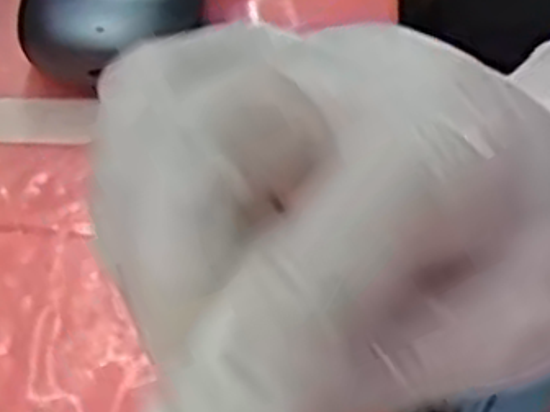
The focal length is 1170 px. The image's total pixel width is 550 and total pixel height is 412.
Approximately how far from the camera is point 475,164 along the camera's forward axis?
0.615 feet

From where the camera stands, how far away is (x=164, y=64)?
0.641ft

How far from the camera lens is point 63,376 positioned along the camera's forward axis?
0.30 m

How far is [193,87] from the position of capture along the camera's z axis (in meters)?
0.19

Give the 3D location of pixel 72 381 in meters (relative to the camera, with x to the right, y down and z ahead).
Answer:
(-0.052, 0.045, 0.295)

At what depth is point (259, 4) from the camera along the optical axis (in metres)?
0.39

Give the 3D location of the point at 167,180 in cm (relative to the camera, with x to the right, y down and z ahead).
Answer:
(-1.7, -0.4, 18.1)

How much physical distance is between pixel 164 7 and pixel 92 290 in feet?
0.30

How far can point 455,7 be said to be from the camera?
626mm

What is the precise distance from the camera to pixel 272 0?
0.39 metres

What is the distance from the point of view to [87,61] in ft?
1.14

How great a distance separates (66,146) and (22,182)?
0.72 inches

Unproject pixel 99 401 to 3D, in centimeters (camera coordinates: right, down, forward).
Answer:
(-4.5, 5.0, 29.2)

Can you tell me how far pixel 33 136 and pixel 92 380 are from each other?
0.09 m

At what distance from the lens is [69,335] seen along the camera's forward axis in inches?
12.01
